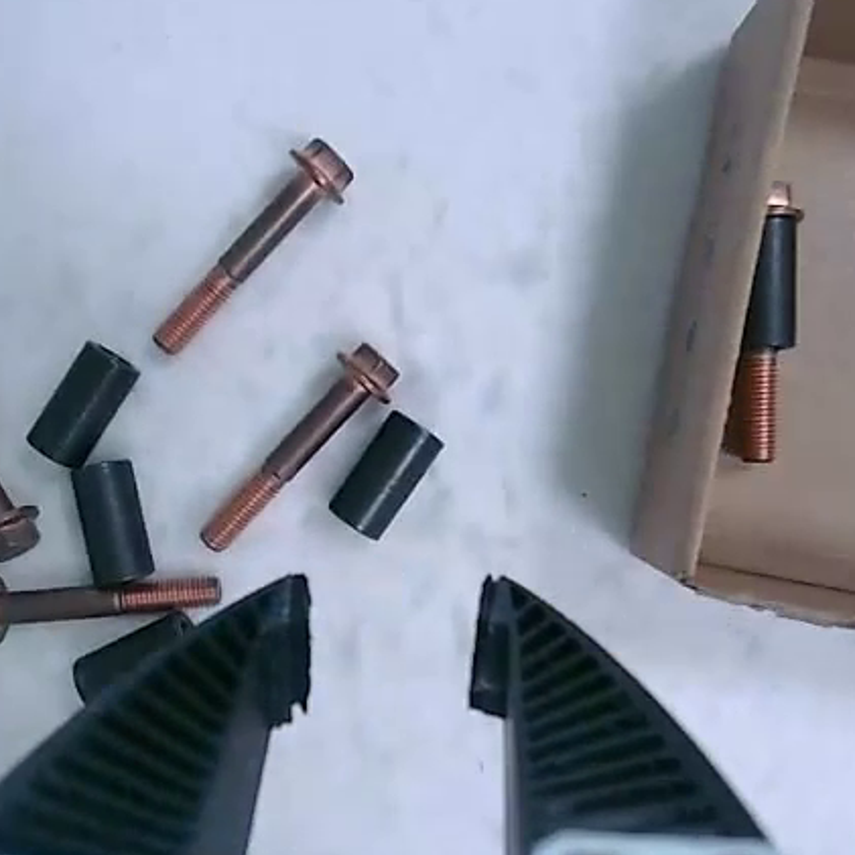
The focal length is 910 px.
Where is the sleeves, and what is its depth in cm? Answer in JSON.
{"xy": [84, 403], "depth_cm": 26.2}
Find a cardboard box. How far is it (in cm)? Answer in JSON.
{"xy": [724, 313], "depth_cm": 21.7}
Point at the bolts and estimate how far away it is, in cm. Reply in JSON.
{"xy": [273, 226], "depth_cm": 25.9}
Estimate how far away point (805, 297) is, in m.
0.25
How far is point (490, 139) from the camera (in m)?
0.26
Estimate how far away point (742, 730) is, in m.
0.26
